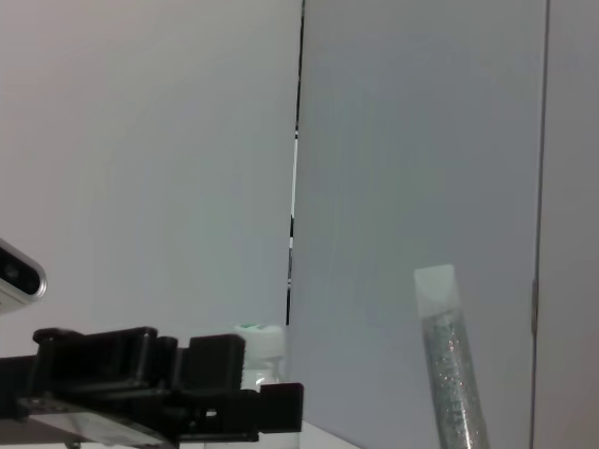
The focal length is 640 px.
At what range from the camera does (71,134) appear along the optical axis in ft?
2.498

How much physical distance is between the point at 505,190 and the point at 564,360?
15.7 centimetres

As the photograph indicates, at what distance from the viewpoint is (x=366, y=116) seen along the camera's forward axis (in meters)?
0.763

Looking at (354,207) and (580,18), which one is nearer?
(580,18)

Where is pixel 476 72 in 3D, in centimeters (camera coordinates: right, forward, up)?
(17.1, 62.1, 14.7)

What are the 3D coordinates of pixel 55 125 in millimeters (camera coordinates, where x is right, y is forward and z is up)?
(-280, 753, 114)

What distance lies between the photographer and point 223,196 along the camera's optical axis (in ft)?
2.777

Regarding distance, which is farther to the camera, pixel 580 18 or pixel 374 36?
pixel 374 36

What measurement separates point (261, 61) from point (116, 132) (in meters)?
0.217

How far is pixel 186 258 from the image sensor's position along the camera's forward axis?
82.7 cm

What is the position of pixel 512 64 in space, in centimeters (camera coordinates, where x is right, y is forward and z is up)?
(19.4, 58.5, 14.6)

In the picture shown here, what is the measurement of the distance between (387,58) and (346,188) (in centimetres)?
16.1

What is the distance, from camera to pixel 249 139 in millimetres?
860

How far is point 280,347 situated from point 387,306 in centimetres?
33.7

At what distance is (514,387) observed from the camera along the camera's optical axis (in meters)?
0.570

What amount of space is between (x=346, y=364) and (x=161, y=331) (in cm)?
23.6

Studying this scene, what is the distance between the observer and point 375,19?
75.8 cm

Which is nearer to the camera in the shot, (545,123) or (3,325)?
(545,123)

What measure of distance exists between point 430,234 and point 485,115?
0.437 feet

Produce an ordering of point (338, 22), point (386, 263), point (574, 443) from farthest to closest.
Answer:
1. point (338, 22)
2. point (386, 263)
3. point (574, 443)

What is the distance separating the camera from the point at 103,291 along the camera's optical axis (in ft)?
2.570

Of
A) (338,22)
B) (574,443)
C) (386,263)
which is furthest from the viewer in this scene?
(338,22)

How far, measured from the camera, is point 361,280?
75.8 centimetres
